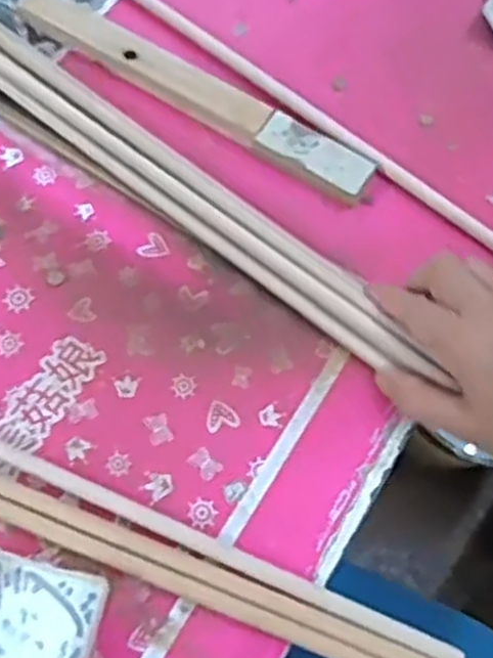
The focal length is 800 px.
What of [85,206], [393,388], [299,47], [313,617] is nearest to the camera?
[313,617]

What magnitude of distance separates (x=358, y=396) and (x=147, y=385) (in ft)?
0.421

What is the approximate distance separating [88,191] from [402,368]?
24.0 centimetres

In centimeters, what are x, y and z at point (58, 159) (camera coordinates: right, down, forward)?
(-13.1, -11.8, 55.0)

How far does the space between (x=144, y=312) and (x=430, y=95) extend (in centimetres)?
27.1

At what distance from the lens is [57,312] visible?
1.650 feet

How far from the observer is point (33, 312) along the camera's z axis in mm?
502

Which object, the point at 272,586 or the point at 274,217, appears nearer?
the point at 272,586

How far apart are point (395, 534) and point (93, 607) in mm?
745

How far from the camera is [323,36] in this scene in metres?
0.604

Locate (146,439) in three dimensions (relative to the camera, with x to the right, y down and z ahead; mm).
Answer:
(-59, 65, 472)

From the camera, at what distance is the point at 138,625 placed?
428 millimetres

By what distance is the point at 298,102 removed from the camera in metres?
0.571

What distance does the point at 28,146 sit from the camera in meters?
0.552

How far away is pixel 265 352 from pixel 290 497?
9.1 centimetres

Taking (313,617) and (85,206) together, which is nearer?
(313,617)

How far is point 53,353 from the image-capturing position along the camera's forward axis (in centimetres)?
49.2

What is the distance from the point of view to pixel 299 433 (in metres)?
0.480

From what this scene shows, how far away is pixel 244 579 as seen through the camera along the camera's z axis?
0.436 m

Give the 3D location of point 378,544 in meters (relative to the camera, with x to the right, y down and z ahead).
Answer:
(0.180, 0.294, 1.100)

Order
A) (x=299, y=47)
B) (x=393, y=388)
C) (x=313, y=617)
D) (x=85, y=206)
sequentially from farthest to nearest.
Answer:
(x=299, y=47) → (x=85, y=206) → (x=393, y=388) → (x=313, y=617)

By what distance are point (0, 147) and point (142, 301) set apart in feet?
0.514

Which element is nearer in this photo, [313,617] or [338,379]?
[313,617]
